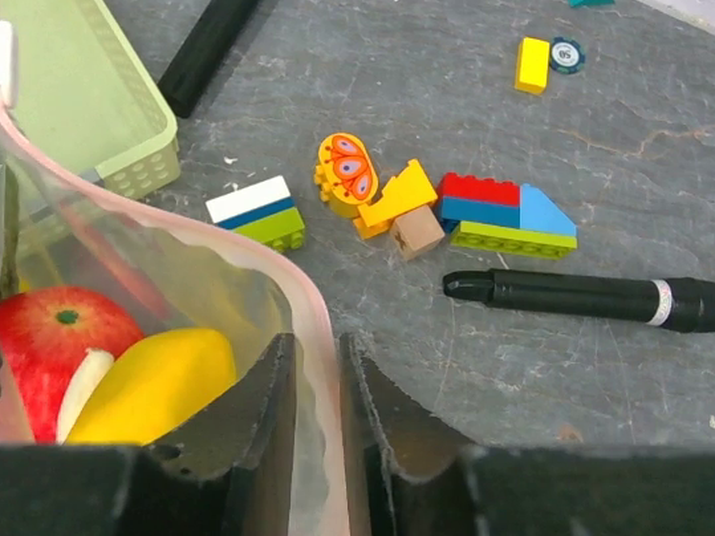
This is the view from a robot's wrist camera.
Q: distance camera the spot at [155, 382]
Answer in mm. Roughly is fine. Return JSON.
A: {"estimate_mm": 181}
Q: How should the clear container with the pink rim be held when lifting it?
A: Keep it upright so nothing spills
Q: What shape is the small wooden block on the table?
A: A cube
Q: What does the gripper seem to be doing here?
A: Gripping the rim of a clear container
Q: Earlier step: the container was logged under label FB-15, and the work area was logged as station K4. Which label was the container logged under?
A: FB-15
